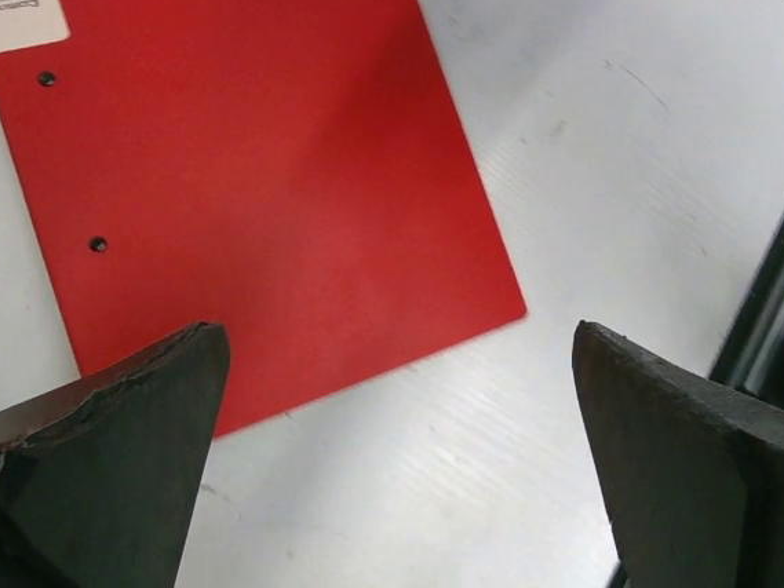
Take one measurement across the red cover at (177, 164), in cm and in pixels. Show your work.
Real span ~ 23.3 cm
Edge pixels: (32, 216), (441, 71)
Span in the image = sqrt((441 - 32)**2 + (216 - 71)**2) = 434 px
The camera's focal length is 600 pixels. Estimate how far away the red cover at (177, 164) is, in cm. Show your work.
Depth = focal length * real span / span in the image = 600 * 23.3 / 434 = 32.2 cm
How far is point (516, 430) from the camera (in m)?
0.347
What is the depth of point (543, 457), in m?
0.349
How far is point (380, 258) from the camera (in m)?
0.333
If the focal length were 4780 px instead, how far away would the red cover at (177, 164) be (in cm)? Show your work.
Depth = focal length * real span / span in the image = 4780 * 23.3 / 434 = 256.6 cm
